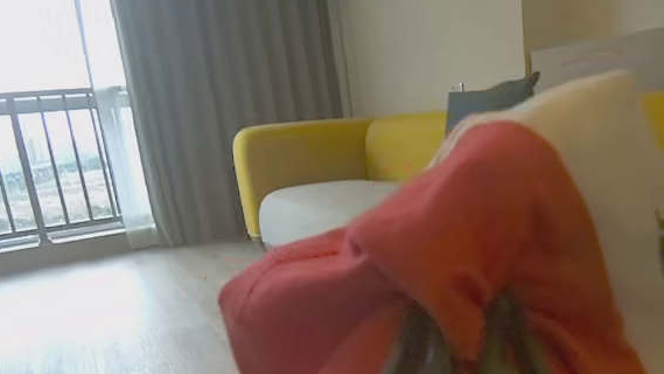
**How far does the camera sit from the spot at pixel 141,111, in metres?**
3.457 m

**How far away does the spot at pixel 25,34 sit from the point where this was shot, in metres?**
3.396 m

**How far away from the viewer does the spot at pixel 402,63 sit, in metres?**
3.224 m

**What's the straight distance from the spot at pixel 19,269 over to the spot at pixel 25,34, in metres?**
1.195 m

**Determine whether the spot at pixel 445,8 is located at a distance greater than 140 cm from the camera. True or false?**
True

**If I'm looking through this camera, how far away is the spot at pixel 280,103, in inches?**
148.5 in

